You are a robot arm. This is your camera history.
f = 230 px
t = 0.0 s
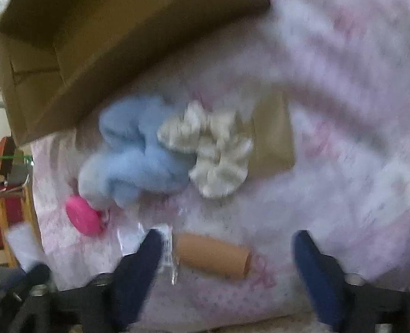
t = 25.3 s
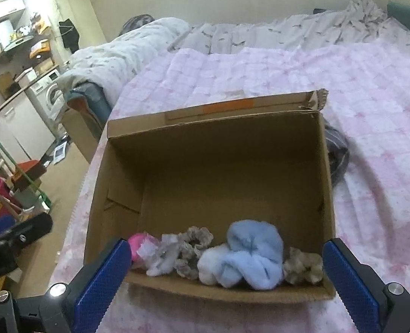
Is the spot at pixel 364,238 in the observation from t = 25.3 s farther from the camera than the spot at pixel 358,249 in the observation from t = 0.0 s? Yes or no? Yes
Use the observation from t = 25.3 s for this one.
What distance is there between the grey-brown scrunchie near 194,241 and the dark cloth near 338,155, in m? 0.238
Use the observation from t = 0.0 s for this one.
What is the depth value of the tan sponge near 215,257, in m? 0.142
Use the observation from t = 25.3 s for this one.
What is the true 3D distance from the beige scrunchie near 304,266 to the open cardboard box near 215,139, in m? 0.184
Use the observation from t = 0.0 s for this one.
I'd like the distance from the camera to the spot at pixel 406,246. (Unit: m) 0.092
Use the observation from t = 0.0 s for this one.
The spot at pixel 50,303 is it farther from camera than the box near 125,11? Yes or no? No
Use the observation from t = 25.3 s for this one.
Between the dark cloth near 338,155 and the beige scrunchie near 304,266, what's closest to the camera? beige scrunchie
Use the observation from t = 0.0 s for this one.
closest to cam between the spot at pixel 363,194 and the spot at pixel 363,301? spot at pixel 363,301
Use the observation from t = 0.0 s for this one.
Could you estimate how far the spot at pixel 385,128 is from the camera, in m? 0.105
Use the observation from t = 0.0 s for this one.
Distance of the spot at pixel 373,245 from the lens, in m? 0.104
